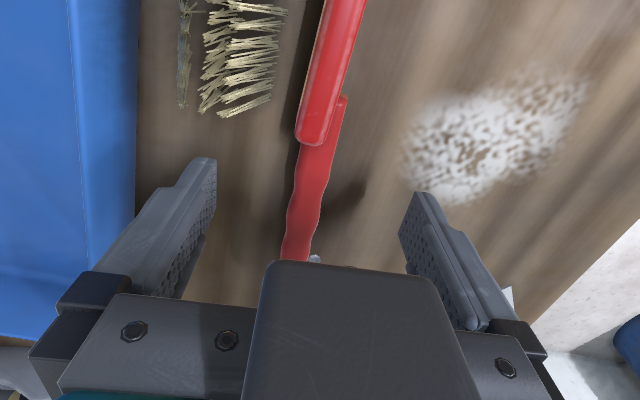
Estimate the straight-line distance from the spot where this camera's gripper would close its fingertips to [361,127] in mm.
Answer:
67

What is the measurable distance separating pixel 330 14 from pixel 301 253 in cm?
14.3

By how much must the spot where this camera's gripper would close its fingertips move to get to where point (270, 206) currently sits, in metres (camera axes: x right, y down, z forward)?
(-0.033, 0.005, 0.072)

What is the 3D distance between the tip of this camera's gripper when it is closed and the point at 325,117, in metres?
0.041

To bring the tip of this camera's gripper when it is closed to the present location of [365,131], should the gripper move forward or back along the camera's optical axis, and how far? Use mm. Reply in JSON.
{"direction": "forward", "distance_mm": 42}

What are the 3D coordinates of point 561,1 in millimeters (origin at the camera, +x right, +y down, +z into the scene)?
(125, -102, 164)

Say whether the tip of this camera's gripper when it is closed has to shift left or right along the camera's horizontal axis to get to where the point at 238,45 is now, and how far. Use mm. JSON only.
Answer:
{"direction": "left", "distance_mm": 32}

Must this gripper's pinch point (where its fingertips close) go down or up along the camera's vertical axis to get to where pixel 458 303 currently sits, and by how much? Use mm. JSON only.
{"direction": "down", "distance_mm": 33}

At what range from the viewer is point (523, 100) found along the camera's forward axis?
19.0 cm

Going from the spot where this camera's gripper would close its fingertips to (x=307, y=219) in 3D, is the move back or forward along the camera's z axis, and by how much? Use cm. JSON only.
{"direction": "forward", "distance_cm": 4.3}

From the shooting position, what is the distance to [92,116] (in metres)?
0.144

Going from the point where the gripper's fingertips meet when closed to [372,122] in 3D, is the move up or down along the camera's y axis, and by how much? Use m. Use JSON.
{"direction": "up", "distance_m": 0.048}

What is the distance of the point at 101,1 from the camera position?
0.422 feet

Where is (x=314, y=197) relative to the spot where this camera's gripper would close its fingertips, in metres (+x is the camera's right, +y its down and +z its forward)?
(0.000, -0.001, 0.034)

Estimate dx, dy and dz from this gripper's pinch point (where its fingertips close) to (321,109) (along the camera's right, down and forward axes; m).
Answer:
(0.004, -0.044, -0.002)

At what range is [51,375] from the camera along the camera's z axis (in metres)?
0.068

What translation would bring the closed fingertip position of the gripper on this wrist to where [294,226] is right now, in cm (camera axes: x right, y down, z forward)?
(-1.4, 1.7, 4.6)

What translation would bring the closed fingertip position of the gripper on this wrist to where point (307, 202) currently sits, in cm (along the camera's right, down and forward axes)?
(-0.5, 0.2, 3.5)
